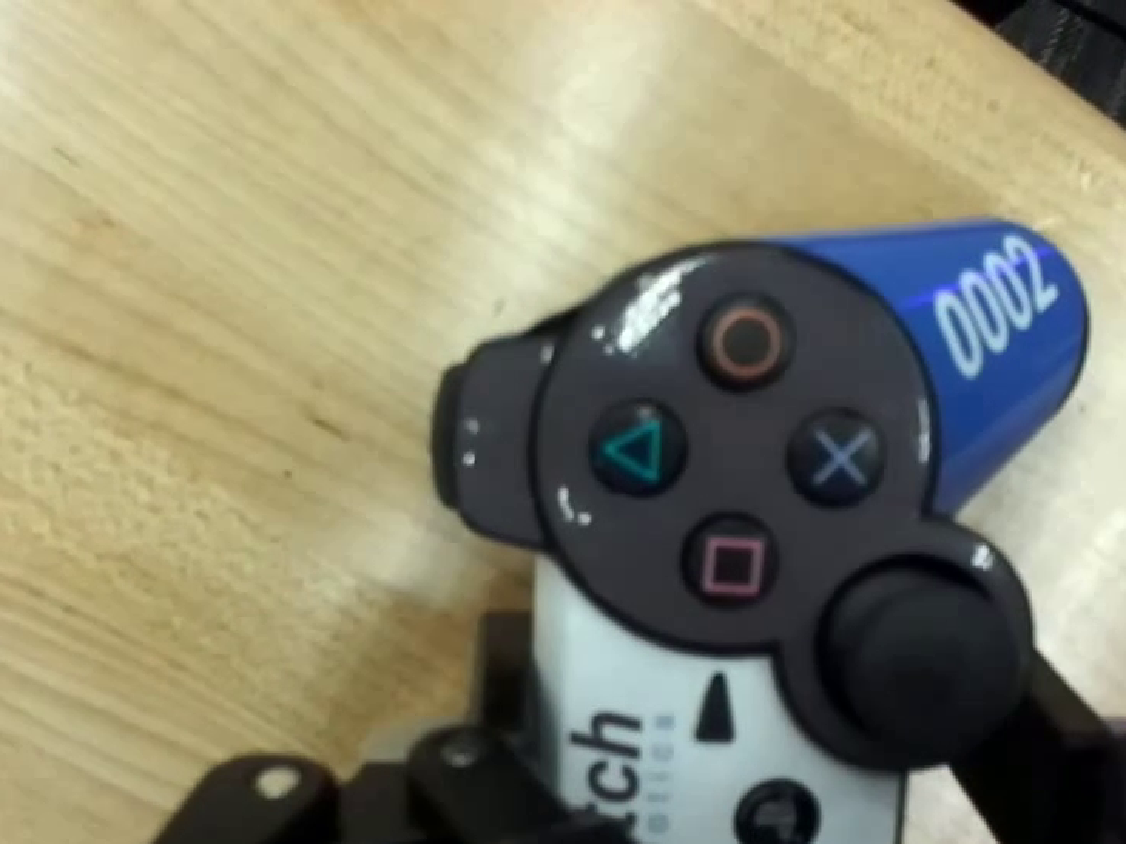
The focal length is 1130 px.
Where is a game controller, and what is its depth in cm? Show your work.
Pixel: (727, 437)
Edge pixels: (709, 245), (903, 802)
Apparent span = sqrt((903 - 709)^2 + (802 - 245)^2) = 590 px
Real span: about 7.1 cm
Depth = focal length * real span / apparent span = 1130 * 7.1 / 590 = 13.6 cm
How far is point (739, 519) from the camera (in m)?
0.130
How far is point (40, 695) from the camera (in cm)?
18.7
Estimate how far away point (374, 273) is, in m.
0.181
